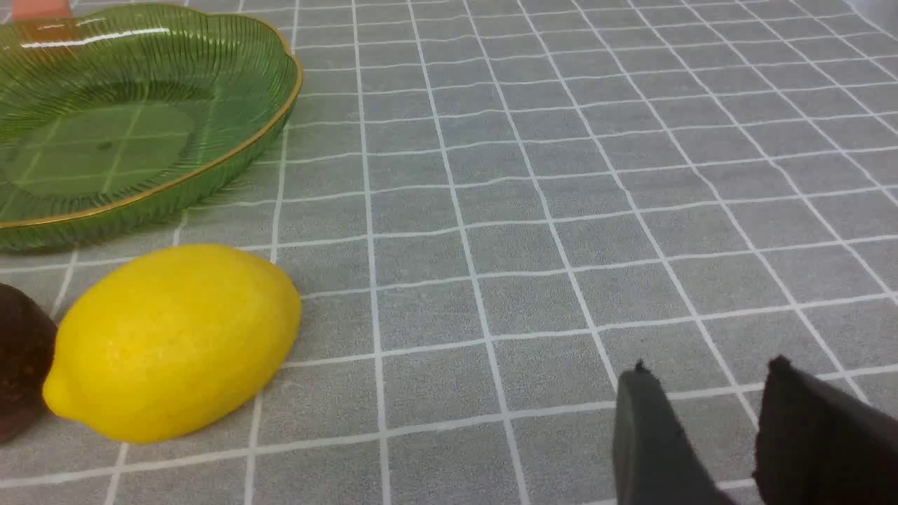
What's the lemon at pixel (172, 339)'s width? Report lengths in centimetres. Around 6.6 cm across.
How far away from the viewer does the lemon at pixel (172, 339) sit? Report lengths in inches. 8.4 in from the camera.
